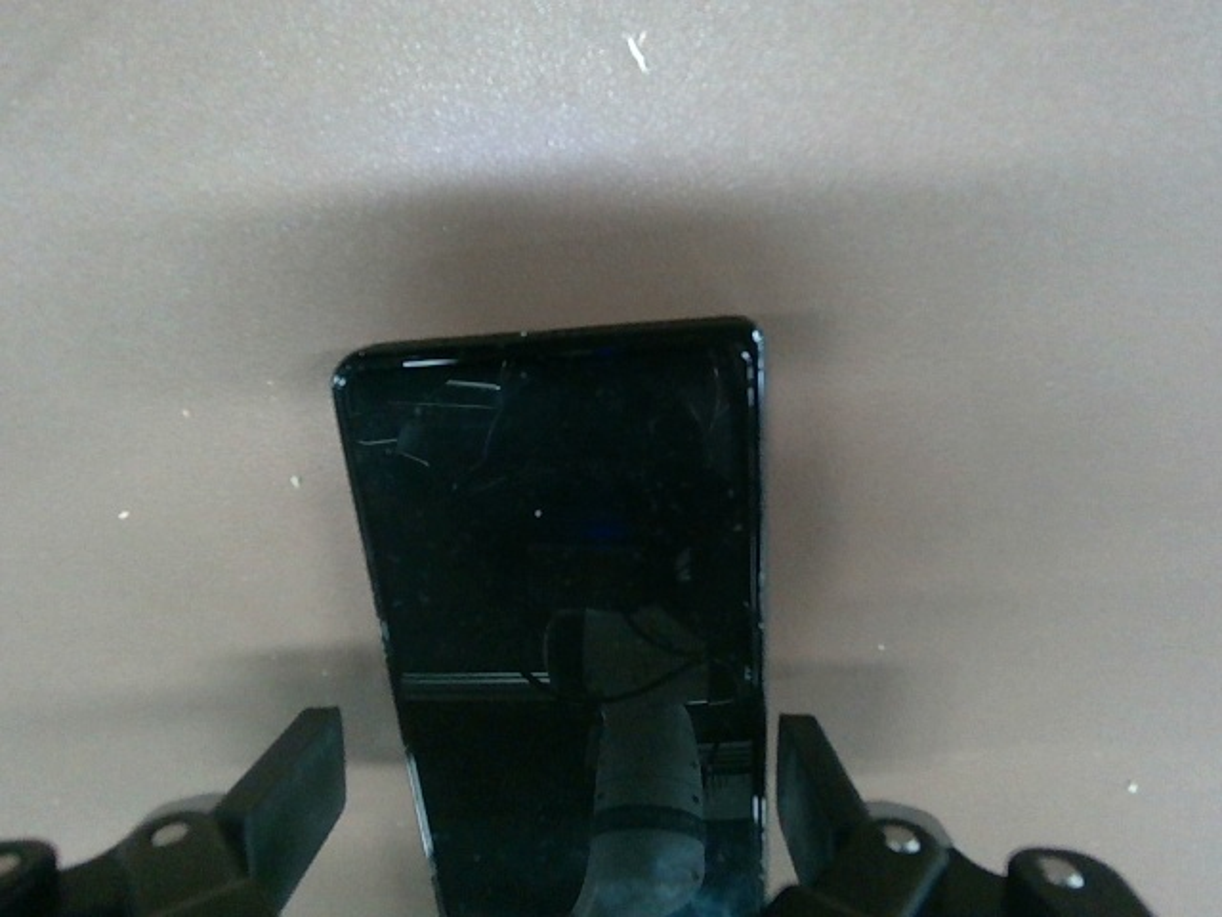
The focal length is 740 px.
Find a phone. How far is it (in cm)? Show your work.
Pixel: (558, 482)
Endpoints: (380, 619), (760, 617)
Apparent span = √((760 − 380)² + (619 − 617)²) = 380 px
Actual span ≈ 6.7 cm
Depth = focal length × actual span / apparent span = 740 × 6.7 / 380 = 13.0 cm
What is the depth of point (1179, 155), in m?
0.118
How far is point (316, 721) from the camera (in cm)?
14.1
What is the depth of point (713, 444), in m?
0.120
